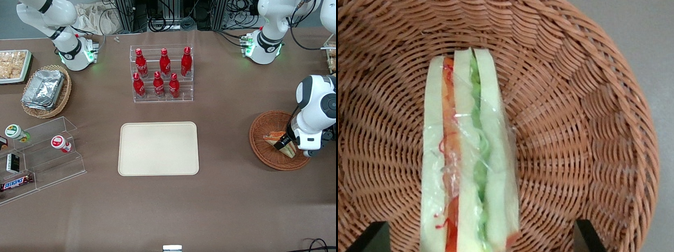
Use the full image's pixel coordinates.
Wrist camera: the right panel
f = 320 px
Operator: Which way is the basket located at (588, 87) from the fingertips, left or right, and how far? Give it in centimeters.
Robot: 5.9 right
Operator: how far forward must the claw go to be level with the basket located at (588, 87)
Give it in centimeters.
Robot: 8.1
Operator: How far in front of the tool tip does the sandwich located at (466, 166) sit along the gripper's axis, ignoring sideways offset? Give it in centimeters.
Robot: 1.6
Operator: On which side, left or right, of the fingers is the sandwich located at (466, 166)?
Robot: left
